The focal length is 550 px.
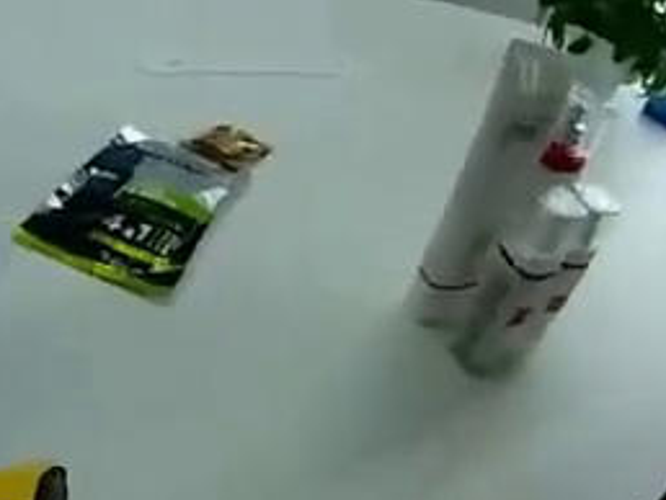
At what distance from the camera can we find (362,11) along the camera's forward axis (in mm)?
1021

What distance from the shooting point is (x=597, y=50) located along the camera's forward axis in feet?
3.023

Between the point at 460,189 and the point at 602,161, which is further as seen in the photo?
the point at 602,161

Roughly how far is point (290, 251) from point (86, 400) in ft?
0.582

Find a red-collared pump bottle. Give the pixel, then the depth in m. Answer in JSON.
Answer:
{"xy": [558, 161], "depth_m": 0.297}

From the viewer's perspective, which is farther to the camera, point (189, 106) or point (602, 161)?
point (602, 161)

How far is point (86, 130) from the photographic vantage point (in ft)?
1.392

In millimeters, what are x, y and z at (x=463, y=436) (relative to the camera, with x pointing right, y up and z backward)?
(70, -104, -283)

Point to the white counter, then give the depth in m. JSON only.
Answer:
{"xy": [254, 457], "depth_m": 0.245}

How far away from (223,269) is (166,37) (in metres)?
0.432

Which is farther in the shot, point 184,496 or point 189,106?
point 189,106

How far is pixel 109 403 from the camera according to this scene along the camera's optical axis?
245mm

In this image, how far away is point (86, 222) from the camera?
13.14 inches

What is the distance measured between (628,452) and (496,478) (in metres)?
0.105

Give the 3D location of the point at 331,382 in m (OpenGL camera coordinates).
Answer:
(-0.002, -0.073, -0.293)

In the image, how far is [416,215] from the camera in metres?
0.453

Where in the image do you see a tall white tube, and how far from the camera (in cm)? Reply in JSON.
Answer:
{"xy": [491, 179], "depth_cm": 28.6}

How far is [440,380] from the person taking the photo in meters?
0.313

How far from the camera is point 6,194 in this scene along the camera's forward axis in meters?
0.337

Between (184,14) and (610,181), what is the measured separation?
649mm
